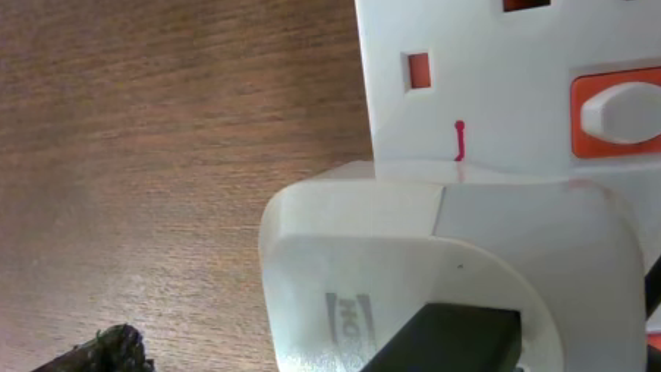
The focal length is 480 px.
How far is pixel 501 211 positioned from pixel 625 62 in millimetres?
40

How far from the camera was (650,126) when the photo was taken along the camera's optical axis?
0.082 m

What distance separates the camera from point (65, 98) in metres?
0.196

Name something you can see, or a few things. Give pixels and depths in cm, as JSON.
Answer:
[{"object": "red switch", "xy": [628, 112], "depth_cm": 8.2}, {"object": "white adapter", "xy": [455, 295], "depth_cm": 7.1}]

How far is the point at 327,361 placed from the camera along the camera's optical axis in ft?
0.287

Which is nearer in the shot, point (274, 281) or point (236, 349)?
point (274, 281)

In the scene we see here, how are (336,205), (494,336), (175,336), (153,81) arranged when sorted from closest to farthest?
(494,336) < (336,205) < (153,81) < (175,336)

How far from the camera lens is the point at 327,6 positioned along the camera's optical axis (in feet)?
0.441

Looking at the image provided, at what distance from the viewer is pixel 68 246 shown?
21.8cm

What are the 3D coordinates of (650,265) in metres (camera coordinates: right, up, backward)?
(0.064, -0.016, -0.089)

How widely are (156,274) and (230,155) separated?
0.216 feet

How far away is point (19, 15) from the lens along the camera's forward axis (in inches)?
7.74

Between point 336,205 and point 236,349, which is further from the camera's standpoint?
point 236,349

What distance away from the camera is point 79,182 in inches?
8.02

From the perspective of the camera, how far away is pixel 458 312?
6.9cm

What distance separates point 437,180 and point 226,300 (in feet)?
0.404

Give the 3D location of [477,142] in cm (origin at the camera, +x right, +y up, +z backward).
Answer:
(3.1, 0.9, -9.6)

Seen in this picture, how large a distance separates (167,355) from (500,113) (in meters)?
0.173
